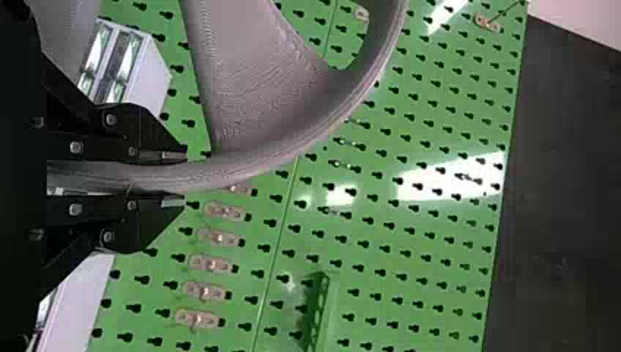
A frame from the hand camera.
(1) In three-dimensional space, how far apart are the surface at (485, 37) and the surface at (213, 225)?
[A] 2707 mm [B] 1452 mm [C] 779 mm
Solution: C
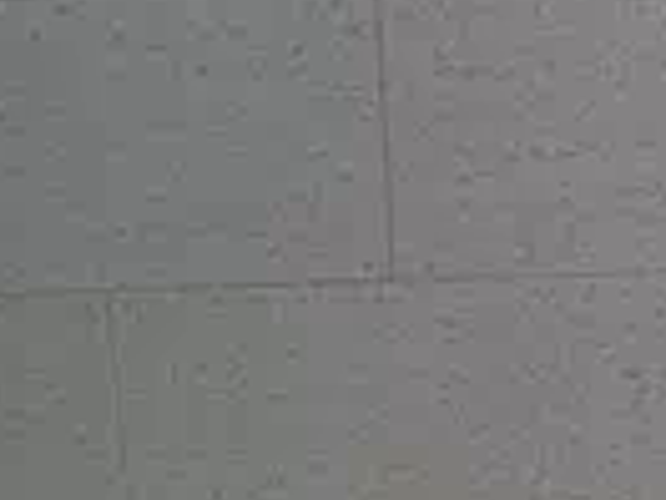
(2) In three-dimensional space, how far apart are the surface at (68, 260) and the surface at (184, 159)?
[A] 48 mm [B] 26 mm [C] 165 mm [D] 89 mm
Solution: C
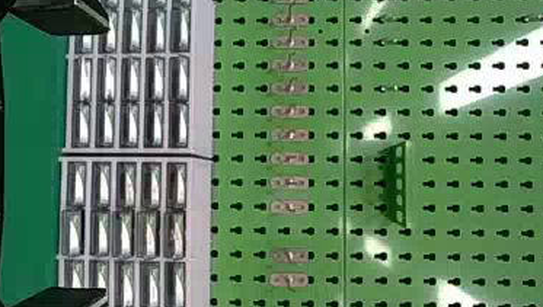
(3) In three-dimensional space, how far apart are the surface at (37, 31) and the surface at (83, 169)?
[A] 223 mm [B] 140 mm
Solution: A
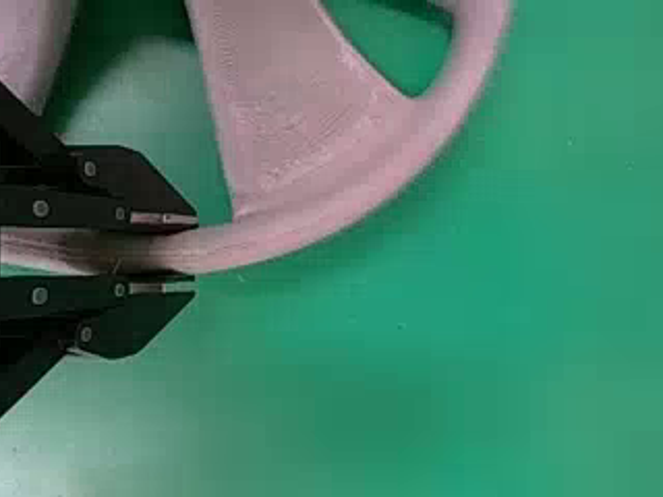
(4) In three-dimensional space, how far apart are the surface at (541, 270) and the surface at (564, 332)?
[A] 30 mm [B] 48 mm
Solution: B
